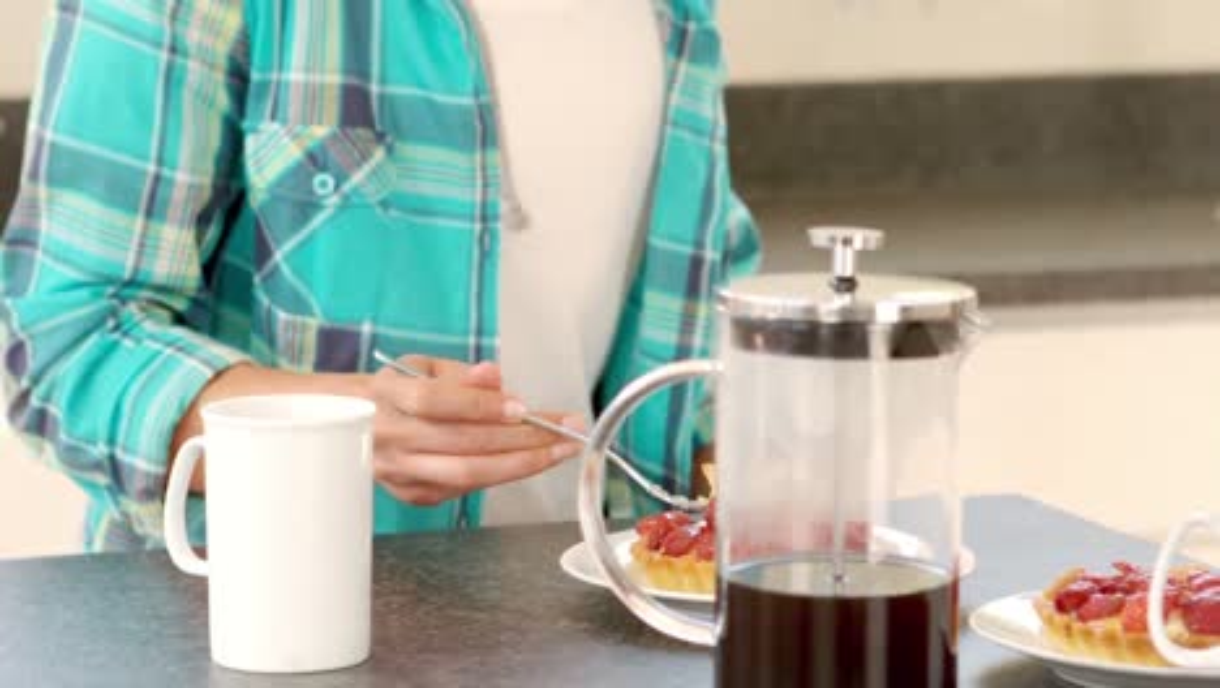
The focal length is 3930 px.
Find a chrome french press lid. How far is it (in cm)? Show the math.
Pixel: (848, 308)
Endpoints: (720, 303), (976, 311)
Size in the image = √((976 - 720)² + (311 - 303)²) = 256 px
Actual size ≈ 10.3 cm
Distance from the camera = focal length · actual size / size in the image = 3930 · 10.3 / 256 = 158.1 cm
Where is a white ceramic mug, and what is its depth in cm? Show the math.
Pixel: (282, 530)
Endpoints: (275, 397), (290, 671)
Size in the image = √((290 - 275)² + (671 - 397)²) = 274 px
Actual size ≈ 12.0 cm
Distance from the camera = focal length · actual size / size in the image = 3930 · 12.0 / 274 = 172.1 cm
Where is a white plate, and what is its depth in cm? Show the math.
Pixel: (624, 540)
Endpoints: (561, 566), (973, 556)
Size in the image = √((973 - 561)² + (566 - 556)²) = 412 px
Actual size ≈ 19.8 cm
Distance from the camera = focal length · actual size / size in the image = 3930 · 19.8 / 412 = 188.9 cm
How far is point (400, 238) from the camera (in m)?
2.118
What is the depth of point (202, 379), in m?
2.004
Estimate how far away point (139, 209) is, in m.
2.051
